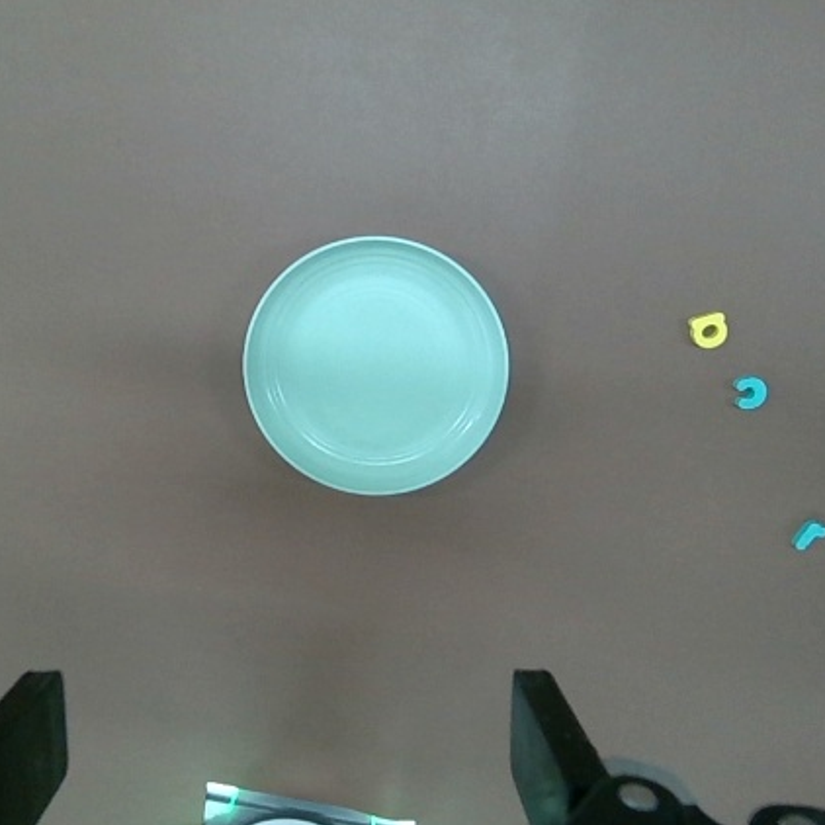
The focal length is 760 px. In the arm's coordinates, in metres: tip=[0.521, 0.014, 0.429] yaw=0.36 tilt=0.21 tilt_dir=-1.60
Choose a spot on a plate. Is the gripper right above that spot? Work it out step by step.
Plate: at (378, 356)
Where the gripper would land: (370, 320)
Error right in the picture: about 0.006 m
Error up in the picture: about -0.028 m
Picture right, in the arm's axes = (cos(yaw), sin(yaw)) = (cos(0.36), sin(0.36)) = (0.936, 0.352)
Picture up, in the arm's axes = (-sin(yaw), cos(yaw)) = (-0.352, 0.936)
Move = error right * picture right + error up * picture up = 0.006 * (0.936, 0.352) + (-0.028) * (-0.352, 0.936) = (0.015, -0.024) m
Target = tip + move = (0.521, 0.014) + (0.015, -0.024) = (0.536, -0.010) m
Length of the move = sqrt(0.015^2 + (-0.024)^2) = 0.028 m
Lined up (within 0.02 m)? 0.028 >= 0.02, so no
